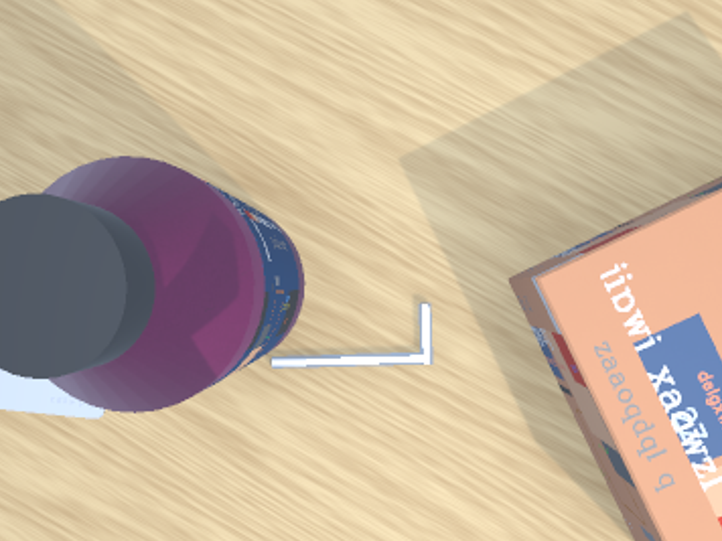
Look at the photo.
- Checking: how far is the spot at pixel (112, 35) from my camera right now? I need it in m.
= 0.230
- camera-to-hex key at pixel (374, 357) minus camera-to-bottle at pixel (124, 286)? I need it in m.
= 0.116
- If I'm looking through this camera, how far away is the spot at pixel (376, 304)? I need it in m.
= 0.224
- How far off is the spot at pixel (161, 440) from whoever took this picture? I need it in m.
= 0.226
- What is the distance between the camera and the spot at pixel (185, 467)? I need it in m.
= 0.226
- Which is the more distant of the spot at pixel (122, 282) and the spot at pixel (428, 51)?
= spot at pixel (428, 51)
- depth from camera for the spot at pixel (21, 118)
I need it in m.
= 0.231
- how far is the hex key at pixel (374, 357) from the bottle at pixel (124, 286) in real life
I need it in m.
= 0.127
